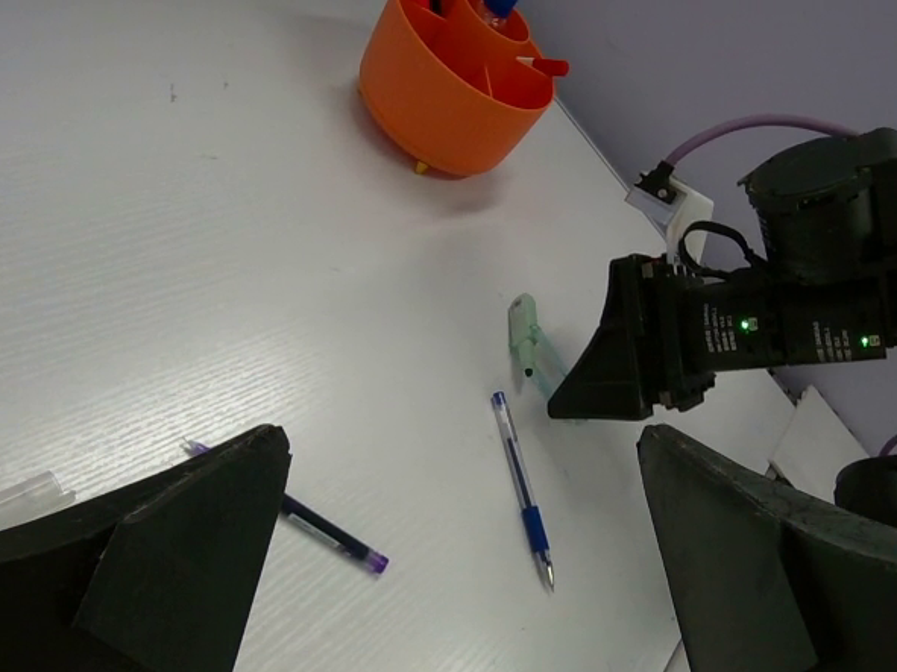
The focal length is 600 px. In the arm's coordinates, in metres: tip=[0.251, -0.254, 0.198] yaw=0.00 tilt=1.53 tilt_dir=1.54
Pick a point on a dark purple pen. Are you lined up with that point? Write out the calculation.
Dark purple pen: at (301, 519)
Going straight down, the gripper lands at: (264, 605)
Offset right in the image ≈ 0.009 m
Offset up in the image ≈ 0.043 m
Image right, in the arm's axes = (cos(yaw), sin(yaw)) = (cos(0.00), sin(0.00)) = (1.000, 0.000)
Image up, in the arm's axes = (-sin(yaw), cos(yaw)) = (0.000, 1.000)
Move = offset right · image right + offset up · image up = 0.009 · (1.000, 0.000) + 0.043 · (0.000, 1.000) = (0.009, 0.043) m
Goal = tip + move = (0.251, -0.254) + (0.009, 0.043) = (0.260, -0.211) m
Length of the move = √(0.009² + 0.043²) = 0.044 m
Lined up (within 0.02 m)? 0.044 ≥ 0.02, so no
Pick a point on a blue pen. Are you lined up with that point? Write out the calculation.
Blue pen: at (522, 487)
Going straight down, the gripper lands at: (264, 605)
Offset right in the image ≈ 0.149 m
Offset up in the image ≈ 0.095 m
Image right, in the arm's axes = (cos(yaw), sin(yaw)) = (cos(0.00), sin(0.00)) = (1.000, 0.000)
Image up, in the arm's axes = (-sin(yaw), cos(yaw)) = (0.000, 1.000)
Move = offset right · image right + offset up · image up = 0.149 · (1.000, 0.000) + 0.095 · (0.000, 1.000) = (0.149, 0.095) m
Goal = tip + move = (0.251, -0.254) + (0.149, 0.095) = (0.400, -0.159) m
Length of the move = √(0.149² + 0.095²) = 0.177 m
Lined up (within 0.02 m)? 0.177 ≥ 0.02, so no
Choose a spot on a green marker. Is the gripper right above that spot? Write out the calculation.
Green marker: at (522, 334)
Going straight down, the gripper lands at: (264, 605)
Offset right in the image ≈ 0.145 m
Offset up in the image ≈ 0.213 m
Image right, in the arm's axes = (cos(yaw), sin(yaw)) = (cos(0.00), sin(0.00)) = (1.000, 0.000)
Image up, in the arm's axes = (-sin(yaw), cos(yaw)) = (0.000, 1.000)
Move = offset right · image right + offset up · image up = 0.145 · (1.000, 0.000) + 0.213 · (0.000, 1.000) = (0.145, 0.213) m
Goal = tip + move = (0.251, -0.254) + (0.145, 0.213) = (0.396, -0.041) m
Length of the move = √(0.145² + 0.213²) = 0.258 m
Lined up (within 0.02 m)? 0.258 ≥ 0.02, so no
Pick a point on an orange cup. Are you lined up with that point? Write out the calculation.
Orange cup: at (451, 90)
Going straight down, the gripper lands at: (264, 605)
Offset right in the image ≈ 0.036 m
Offset up in the image ≈ 0.344 m
Image right, in the arm's axes = (cos(yaw), sin(yaw)) = (cos(0.00), sin(0.00)) = (1.000, 0.000)
Image up, in the arm's axes = (-sin(yaw), cos(yaw)) = (0.000, 1.000)
Move = offset right · image right + offset up · image up = 0.036 · (1.000, 0.000) + 0.344 · (0.000, 1.000) = (0.036, 0.344) m
Goal = tip + move = (0.251, -0.254) + (0.036, 0.344) = (0.287, 0.090) m
Length of the move = √(0.036² + 0.344²) = 0.346 m
Lined up (within 0.02 m)? 0.346 ≥ 0.02, so no
